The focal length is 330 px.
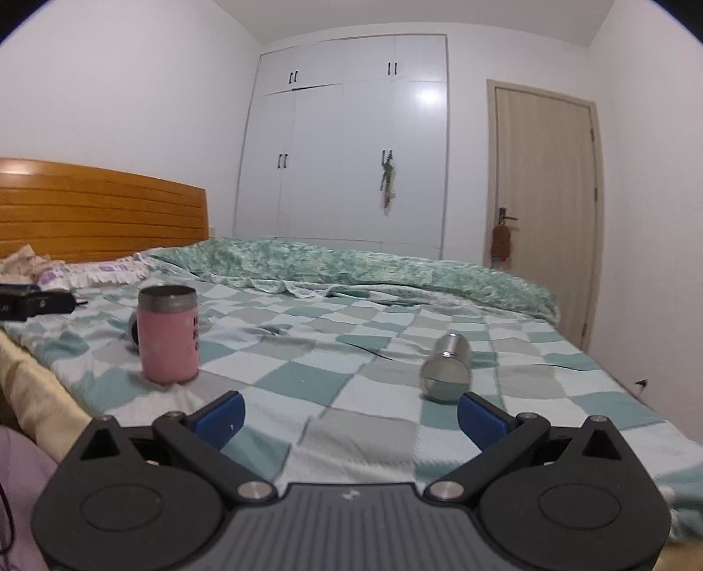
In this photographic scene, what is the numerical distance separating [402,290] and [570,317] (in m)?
1.69

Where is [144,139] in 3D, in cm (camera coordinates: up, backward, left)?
(112.9, -153.8, 132.7)

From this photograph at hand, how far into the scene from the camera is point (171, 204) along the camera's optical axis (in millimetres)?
1829

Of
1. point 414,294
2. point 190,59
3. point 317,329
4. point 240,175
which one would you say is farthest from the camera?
point 240,175

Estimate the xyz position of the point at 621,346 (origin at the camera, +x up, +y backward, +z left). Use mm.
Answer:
(-192, -1541, -1695)

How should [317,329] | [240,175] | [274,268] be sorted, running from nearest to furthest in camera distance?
[317,329], [274,268], [240,175]

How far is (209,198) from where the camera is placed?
2.28 meters

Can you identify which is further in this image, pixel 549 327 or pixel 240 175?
pixel 240 175

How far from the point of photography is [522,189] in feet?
6.46

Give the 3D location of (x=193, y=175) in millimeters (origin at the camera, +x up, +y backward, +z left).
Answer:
(1043, -2059, 1185)

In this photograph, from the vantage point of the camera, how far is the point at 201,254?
4.751 ft

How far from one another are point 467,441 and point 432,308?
0.75 meters

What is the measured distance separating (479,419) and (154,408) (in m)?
0.30

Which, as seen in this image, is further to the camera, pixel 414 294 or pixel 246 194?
pixel 246 194

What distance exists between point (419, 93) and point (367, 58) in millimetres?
587

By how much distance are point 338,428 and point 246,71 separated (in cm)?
319.8

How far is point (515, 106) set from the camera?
6.086 feet

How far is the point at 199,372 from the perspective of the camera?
0.40 m

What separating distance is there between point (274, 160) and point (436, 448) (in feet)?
8.86

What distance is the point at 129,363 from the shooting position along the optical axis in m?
0.38

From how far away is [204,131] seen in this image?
6.664ft

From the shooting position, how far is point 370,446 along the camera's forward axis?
25.5 centimetres
